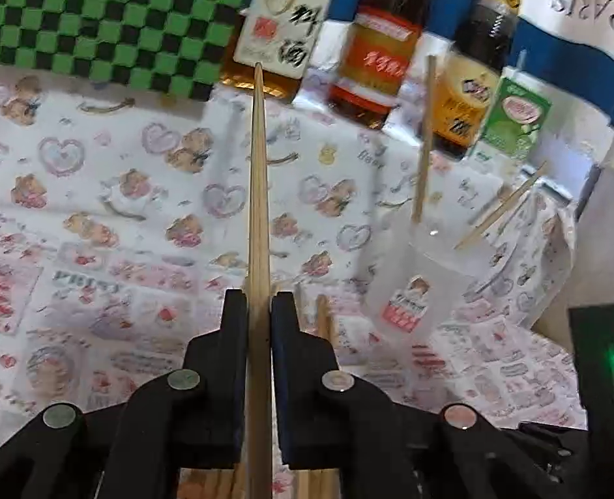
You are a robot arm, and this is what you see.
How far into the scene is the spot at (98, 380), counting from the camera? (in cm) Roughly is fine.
20 centimeters
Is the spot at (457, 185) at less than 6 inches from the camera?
no
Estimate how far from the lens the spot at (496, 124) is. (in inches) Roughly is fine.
16 inches
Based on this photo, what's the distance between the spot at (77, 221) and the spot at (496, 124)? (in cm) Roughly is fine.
43 centimeters
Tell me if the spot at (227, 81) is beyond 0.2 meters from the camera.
yes
